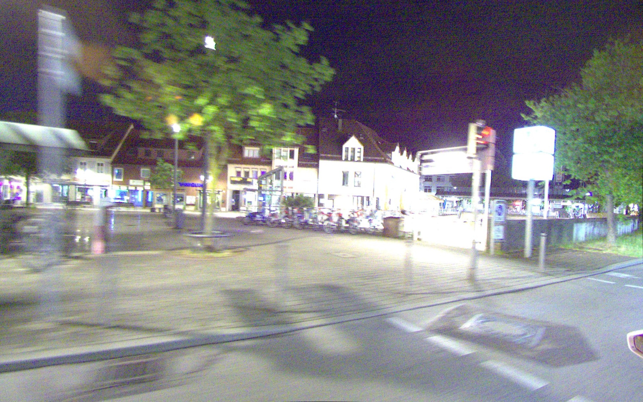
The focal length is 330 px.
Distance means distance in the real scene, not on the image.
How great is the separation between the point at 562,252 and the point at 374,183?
3519 centimetres

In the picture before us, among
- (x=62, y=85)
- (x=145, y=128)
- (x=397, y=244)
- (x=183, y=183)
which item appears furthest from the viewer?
(x=183, y=183)

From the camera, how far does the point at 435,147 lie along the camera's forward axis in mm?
12612

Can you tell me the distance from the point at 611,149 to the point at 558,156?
5.08ft

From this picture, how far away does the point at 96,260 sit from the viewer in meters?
6.74

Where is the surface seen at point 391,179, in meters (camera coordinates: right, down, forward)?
(9.99, -3.47, 48.75)

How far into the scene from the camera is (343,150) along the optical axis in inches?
1761

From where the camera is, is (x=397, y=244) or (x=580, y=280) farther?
(x=397, y=244)

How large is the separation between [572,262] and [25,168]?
43.5 metres

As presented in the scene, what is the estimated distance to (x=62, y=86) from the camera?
4.07m

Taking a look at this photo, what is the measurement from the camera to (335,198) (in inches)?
1901

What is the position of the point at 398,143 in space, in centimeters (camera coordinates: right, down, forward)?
(1185, -905, 5225)

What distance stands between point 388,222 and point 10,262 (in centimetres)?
1199

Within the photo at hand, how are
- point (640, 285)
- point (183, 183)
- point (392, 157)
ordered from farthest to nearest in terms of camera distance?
point (392, 157), point (183, 183), point (640, 285)

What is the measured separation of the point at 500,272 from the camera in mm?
7461

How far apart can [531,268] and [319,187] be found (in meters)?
37.6

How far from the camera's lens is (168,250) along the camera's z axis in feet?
27.7

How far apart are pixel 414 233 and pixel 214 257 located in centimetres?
922

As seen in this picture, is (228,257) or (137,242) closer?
(228,257)

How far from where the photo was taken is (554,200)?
240ft

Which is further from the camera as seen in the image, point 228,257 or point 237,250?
point 237,250

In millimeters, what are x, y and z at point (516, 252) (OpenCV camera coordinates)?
(6037, 1480, 10340)

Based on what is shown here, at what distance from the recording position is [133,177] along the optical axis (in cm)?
4384
